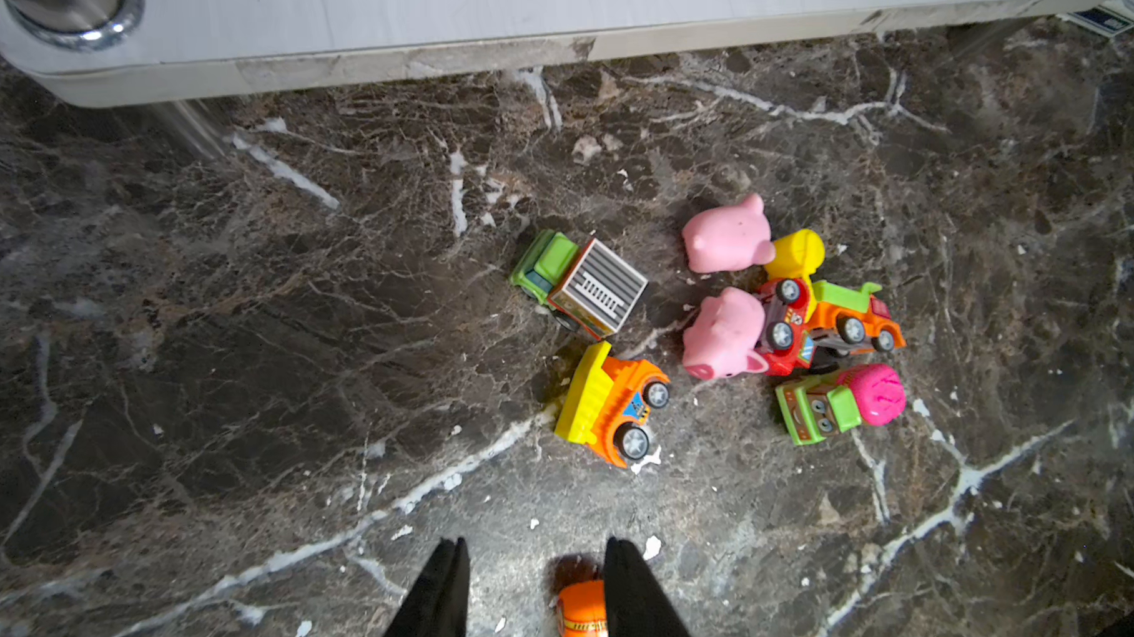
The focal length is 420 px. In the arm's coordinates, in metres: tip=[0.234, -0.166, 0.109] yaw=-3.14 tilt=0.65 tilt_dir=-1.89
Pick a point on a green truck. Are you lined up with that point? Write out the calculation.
Green truck: at (579, 281)
Spot straight below the gripper: (486, 472)
Gap right in the picture ≈ 0.032 m
Gap up in the picture ≈ 0.075 m
Picture right, in the arm's axes = (cos(yaw), sin(yaw)) = (cos(-3.14), sin(-3.14)) = (-1.000, -0.002)
Picture up, in the arm's axes = (-sin(yaw), cos(yaw)) = (0.002, -1.000)
Move = gap right * picture right + gap up * picture up = 0.032 * (-1.000, -0.002) + 0.075 * (0.002, -1.000) = (-0.032, -0.075) m
Goal = tip + move = (0.234, -0.166) + (-0.032, -0.075) = (0.202, -0.241) m
Distance to move = sqrt((-0.032)^2 + (-0.075)^2) = 0.082 m
Lined up (within 0.02 m)? 0.082 >= 0.02, so no
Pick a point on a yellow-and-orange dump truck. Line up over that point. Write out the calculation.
Yellow-and-orange dump truck: at (609, 405)
Spot straight below the gripper: (486, 472)
Gap right in the picture ≈ 0.049 m
Gap up in the picture ≈ 0.028 m
Picture right, in the arm's axes = (cos(yaw), sin(yaw)) = (cos(-3.14), sin(-3.14)) = (-1.000, -0.002)
Picture up, in the arm's axes = (-sin(yaw), cos(yaw)) = (0.002, -1.000)
Move = gap right * picture right + gap up * picture up = 0.049 * (-1.000, -0.002) + 0.028 * (0.002, -1.000) = (-0.049, -0.028) m
Goal = tip + move = (0.234, -0.166) + (-0.049, -0.028) = (0.185, -0.194) m
Distance to move = sqrt((-0.049)^2 + (-0.028)^2) = 0.056 m
Lined up to begin with (within 0.02 m)? 0.056 >= 0.02, so no
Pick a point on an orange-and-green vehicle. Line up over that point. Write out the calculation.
Orange-and-green vehicle: at (579, 624)
Spot straight below the gripper: (486, 472)
Gap right in the picture ≈ 0.036 m
Gap up in the picture ≈ -0.053 m
Picture right, in the arm's axes = (cos(yaw), sin(yaw)) = (cos(-3.14), sin(-3.14)) = (-1.000, -0.002)
Picture up, in the arm's axes = (-sin(yaw), cos(yaw)) = (0.002, -1.000)
Move = gap right * picture right + gap up * picture up = 0.036 * (-1.000, -0.002) + (-0.053) * (0.002, -1.000) = (-0.036, 0.053) m
Goal = tip + move = (0.234, -0.166) + (-0.036, 0.053) = (0.198, -0.113) m
Distance to move = sqrt((-0.036)^2 + 0.053^2) = 0.064 m
Lined up to begin with (within 0.02 m)? 0.064 >= 0.02, so no
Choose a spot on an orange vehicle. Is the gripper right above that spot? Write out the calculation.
Orange vehicle: at (823, 327)
Spot straight below the gripper: (486, 472)
Gap right in the picture ≈ 0.166 m
Gap up in the picture ≈ 0.063 m
Picture right, in the arm's axes = (cos(yaw), sin(yaw)) = (cos(-3.14), sin(-3.14)) = (-1.000, -0.002)
Picture up, in the arm's axes = (-sin(yaw), cos(yaw)) = (0.002, -1.000)
Move = gap right * picture right + gap up * picture up = 0.166 * (-1.000, -0.002) + 0.063 * (0.002, -1.000) = (-0.166, -0.063) m
Goal = tip + move = (0.234, -0.166) + (-0.166, -0.063) = (0.068, -0.229) m
Distance to move = sqrt((-0.166)^2 + (-0.063)^2) = 0.178 m
Lined up (within 0.02 m)? 0.178 >= 0.02, so no
